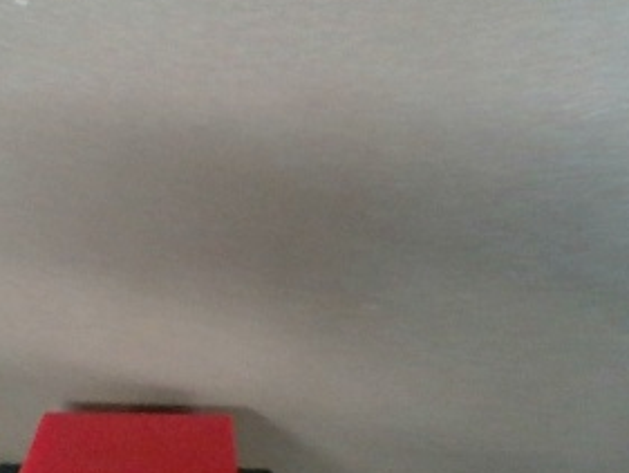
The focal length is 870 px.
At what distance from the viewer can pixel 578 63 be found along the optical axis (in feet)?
0.49

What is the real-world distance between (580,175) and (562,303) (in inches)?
0.89

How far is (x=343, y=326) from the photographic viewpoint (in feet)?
0.51

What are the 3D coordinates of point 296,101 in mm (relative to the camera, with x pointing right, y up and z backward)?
(-3, 23, -147)

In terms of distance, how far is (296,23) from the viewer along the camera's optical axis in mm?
144

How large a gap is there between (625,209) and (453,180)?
3.0cm

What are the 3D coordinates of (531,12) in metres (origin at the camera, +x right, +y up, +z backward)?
(0.035, 0.037, -0.148)

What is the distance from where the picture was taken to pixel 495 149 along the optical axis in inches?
5.99

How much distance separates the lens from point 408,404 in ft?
0.53

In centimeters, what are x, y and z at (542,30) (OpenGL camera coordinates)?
(3.7, 3.4, -14.9)

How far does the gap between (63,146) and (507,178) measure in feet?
0.25

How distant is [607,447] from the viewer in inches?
6.57

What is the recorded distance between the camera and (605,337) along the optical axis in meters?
0.16

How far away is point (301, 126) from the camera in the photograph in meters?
0.15

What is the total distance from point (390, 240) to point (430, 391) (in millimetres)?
29

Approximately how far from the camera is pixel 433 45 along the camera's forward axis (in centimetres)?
14.7

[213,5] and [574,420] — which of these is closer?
[213,5]

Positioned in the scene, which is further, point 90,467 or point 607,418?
point 607,418

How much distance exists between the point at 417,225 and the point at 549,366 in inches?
1.40
